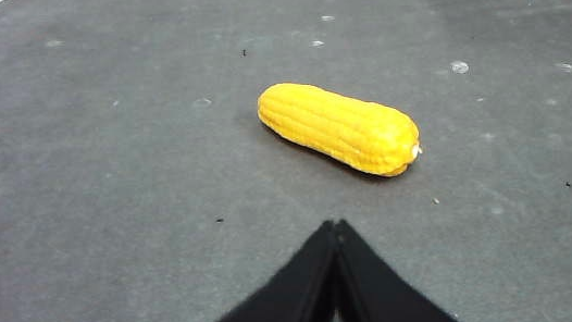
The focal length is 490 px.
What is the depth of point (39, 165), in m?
0.352
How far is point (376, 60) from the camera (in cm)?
47.3
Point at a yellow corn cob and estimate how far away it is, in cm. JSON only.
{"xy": [371, 136], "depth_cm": 30.3}
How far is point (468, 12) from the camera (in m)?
0.564
